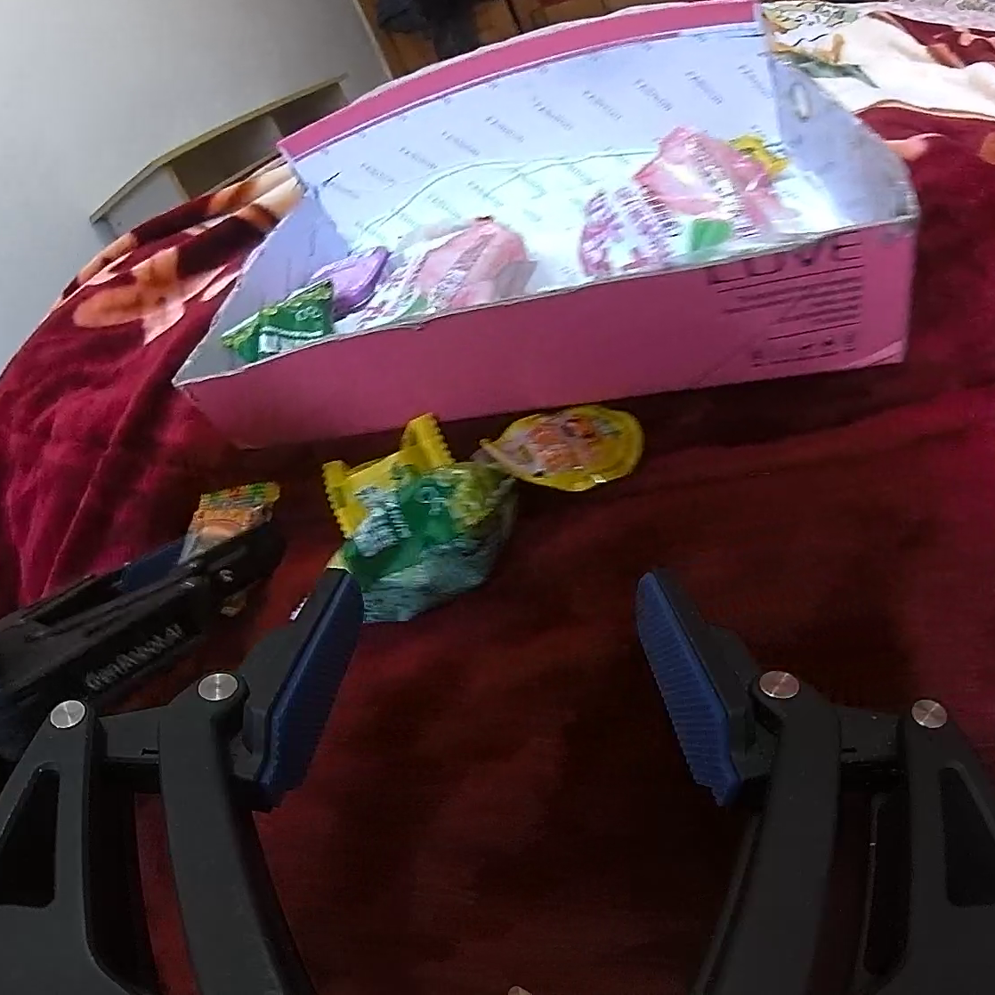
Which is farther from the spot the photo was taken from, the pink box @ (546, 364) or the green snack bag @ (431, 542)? pink box
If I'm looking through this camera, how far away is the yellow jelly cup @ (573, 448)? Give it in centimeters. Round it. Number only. 16
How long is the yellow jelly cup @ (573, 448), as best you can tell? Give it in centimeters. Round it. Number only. 5
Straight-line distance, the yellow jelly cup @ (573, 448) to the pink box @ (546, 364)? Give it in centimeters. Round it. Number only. 3
